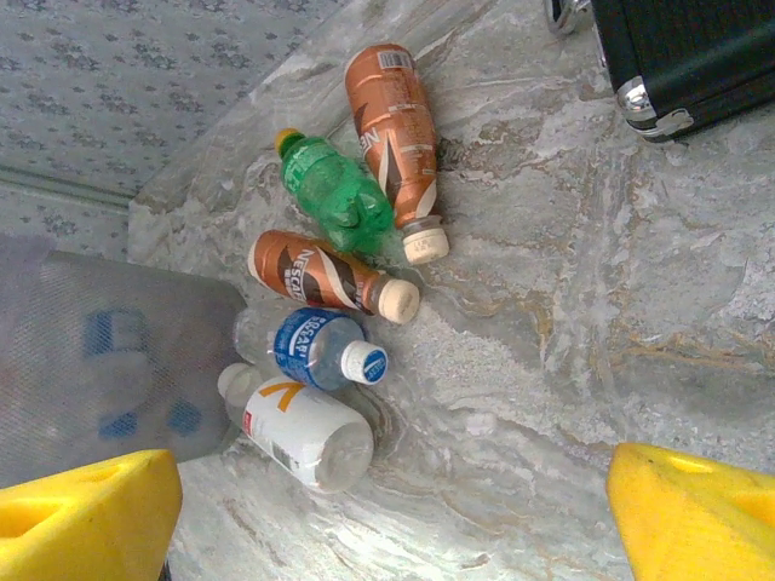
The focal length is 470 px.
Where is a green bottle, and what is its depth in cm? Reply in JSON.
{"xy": [333, 188], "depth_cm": 37.5}
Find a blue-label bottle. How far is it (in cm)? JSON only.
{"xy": [317, 349], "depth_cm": 36.2}
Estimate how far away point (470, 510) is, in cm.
32.5
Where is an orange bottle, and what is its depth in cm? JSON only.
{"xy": [394, 133], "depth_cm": 34.1}
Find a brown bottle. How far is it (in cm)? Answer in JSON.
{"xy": [321, 272], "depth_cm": 38.0}
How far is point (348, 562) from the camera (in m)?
0.397
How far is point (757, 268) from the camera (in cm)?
23.2
